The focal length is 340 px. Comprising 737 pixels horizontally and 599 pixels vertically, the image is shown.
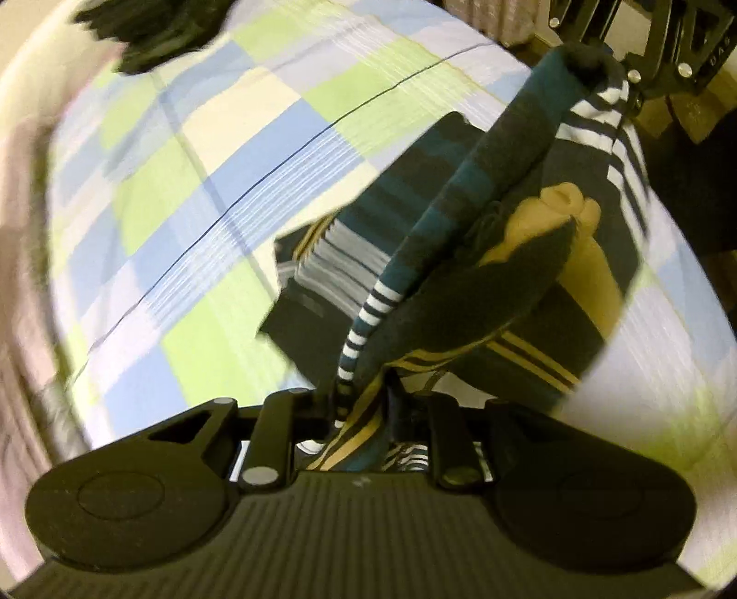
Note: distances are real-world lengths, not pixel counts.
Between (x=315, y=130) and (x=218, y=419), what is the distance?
358 millimetres

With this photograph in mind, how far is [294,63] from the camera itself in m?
0.389

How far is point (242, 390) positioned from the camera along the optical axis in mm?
333

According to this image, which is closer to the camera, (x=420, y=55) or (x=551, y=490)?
(x=551, y=490)

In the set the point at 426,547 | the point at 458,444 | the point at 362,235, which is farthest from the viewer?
the point at 362,235

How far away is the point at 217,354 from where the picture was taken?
34.6 centimetres

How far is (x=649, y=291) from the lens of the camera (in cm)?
25.0

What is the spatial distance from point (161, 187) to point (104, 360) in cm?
26.2

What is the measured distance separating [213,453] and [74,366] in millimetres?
553

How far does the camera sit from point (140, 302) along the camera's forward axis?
1.260ft

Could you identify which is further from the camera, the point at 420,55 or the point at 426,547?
the point at 420,55

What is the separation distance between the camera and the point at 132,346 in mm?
377

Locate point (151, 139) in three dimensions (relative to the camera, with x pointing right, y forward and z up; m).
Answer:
(-0.348, 0.436, 0.257)

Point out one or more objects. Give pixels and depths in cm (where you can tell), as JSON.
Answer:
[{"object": "striped shirt", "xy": [460, 240]}, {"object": "bed", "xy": [193, 194], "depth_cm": 39.0}]

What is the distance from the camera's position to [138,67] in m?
0.477

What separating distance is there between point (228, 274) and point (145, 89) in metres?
0.484

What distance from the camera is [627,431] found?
236 millimetres

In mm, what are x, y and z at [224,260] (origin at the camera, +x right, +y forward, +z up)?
(-158, 362, 42)
